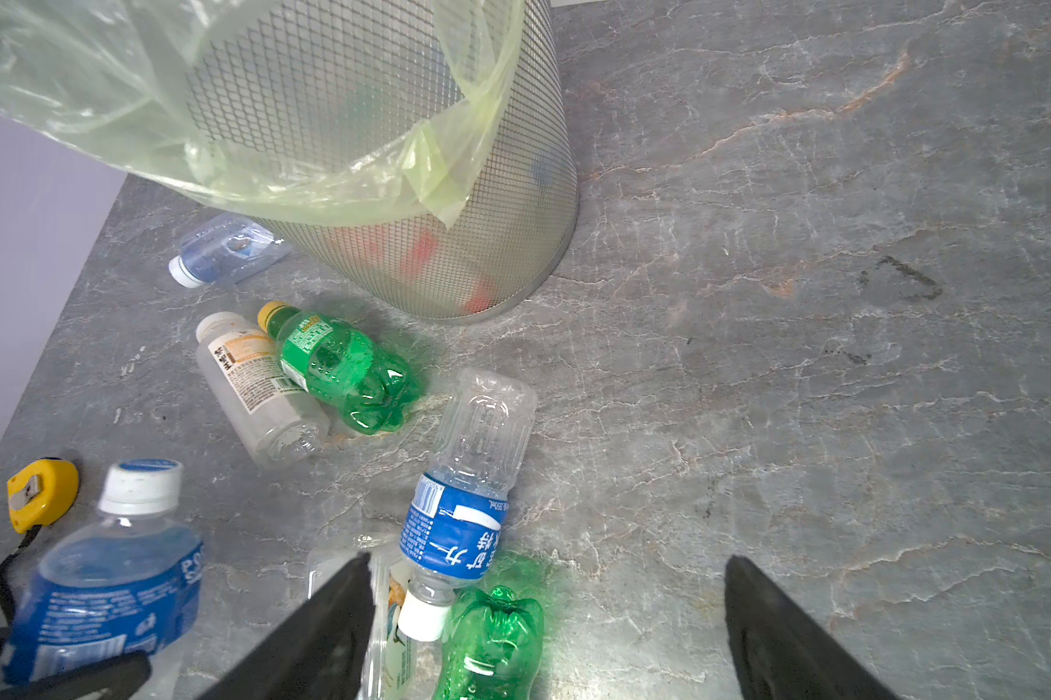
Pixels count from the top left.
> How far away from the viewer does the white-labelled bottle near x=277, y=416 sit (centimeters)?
31.5
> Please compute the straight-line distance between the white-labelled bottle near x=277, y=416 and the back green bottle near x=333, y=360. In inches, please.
2.4
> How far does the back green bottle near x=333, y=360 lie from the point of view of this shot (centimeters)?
31.0
